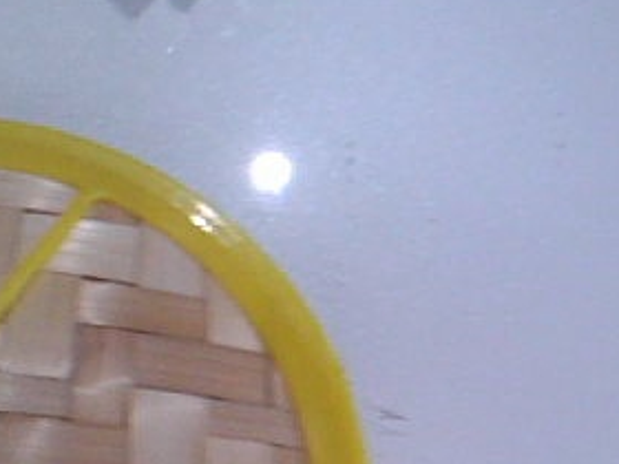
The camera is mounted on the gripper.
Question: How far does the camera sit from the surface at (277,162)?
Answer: around 43.4 cm

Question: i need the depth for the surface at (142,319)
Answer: around 25.7 cm

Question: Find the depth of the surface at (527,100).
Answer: around 45.2 cm

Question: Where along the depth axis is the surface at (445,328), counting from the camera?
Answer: around 40.9 cm

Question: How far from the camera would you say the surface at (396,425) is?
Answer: around 39.3 cm

